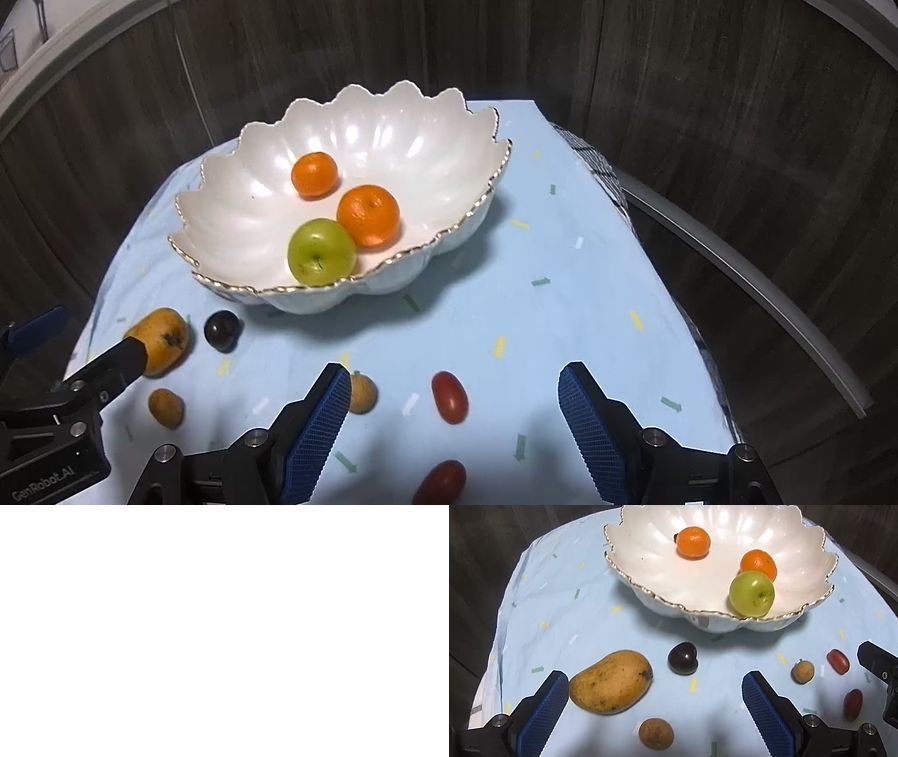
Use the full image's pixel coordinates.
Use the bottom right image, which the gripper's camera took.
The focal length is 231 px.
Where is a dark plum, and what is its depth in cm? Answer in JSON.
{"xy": [682, 657], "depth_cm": 20.0}
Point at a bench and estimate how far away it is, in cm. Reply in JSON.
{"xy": [590, 587], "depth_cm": 29.3}
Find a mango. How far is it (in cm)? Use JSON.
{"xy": [611, 681], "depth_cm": 17.5}
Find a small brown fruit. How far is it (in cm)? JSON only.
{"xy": [656, 734], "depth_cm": 15.5}
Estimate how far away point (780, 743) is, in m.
0.065
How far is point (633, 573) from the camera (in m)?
0.265
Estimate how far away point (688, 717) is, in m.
0.181
